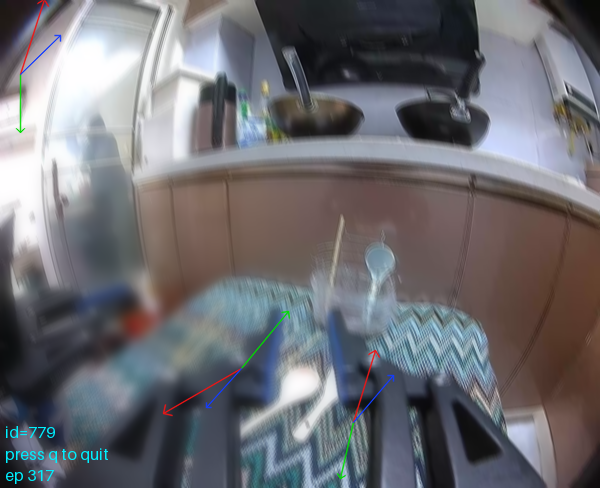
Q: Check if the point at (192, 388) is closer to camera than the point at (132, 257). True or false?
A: True
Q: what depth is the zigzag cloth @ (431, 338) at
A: 33.8cm
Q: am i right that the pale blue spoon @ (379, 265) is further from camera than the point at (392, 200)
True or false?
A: False
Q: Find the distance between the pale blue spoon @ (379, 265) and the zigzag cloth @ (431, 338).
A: 16.2cm
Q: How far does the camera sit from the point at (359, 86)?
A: 82.2cm
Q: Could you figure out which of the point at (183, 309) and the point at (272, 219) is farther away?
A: The point at (272, 219)
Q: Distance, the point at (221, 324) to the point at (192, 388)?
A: 36.8cm
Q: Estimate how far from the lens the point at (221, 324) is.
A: 40.4cm
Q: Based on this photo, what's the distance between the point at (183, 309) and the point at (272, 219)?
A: 28.5cm
